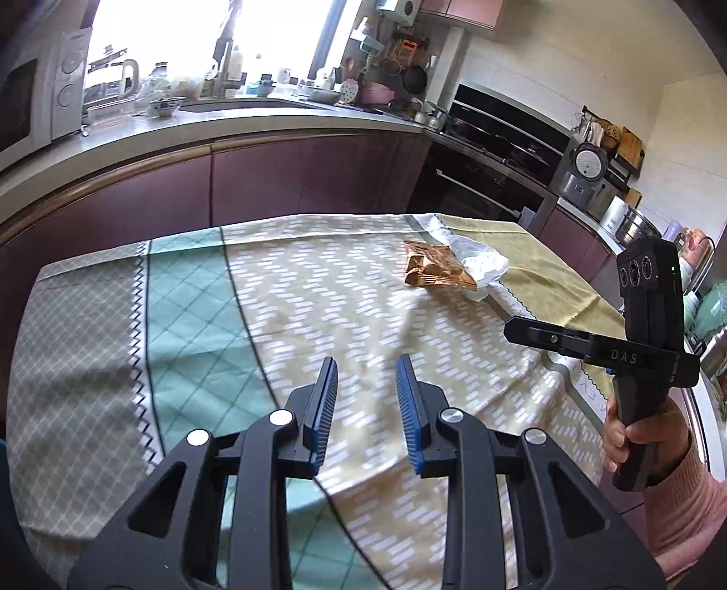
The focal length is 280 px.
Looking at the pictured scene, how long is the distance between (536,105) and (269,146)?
1.924m

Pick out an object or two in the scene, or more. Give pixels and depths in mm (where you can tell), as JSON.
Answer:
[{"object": "patterned tablecloth", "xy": [317, 295], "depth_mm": 252}, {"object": "pink sleeve", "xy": [672, 494]}, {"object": "crumpled brown wrapper", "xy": [435, 272], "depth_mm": 293}]

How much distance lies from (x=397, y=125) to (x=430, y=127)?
614mm

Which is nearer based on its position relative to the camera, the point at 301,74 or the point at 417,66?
the point at 301,74

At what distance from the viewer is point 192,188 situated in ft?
1.498

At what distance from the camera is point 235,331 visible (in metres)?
0.196

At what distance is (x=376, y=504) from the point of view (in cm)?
13.0

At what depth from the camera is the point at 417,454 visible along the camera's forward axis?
72 millimetres

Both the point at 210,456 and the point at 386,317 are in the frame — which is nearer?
the point at 210,456

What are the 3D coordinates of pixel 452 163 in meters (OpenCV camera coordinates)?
(0.505, -0.766, 1.478)

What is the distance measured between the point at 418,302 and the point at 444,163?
150.0 centimetres

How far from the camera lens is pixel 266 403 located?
0.162m

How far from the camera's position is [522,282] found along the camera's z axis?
1.323ft

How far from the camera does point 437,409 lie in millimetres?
89

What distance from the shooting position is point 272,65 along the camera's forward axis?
878 millimetres

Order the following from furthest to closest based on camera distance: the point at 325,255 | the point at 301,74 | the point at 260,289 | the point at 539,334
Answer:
the point at 301,74 > the point at 325,255 > the point at 260,289 > the point at 539,334

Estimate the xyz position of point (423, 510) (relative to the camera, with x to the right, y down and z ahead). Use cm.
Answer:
(3.5, 13.5, 13.2)

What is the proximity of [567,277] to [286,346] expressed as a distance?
581mm
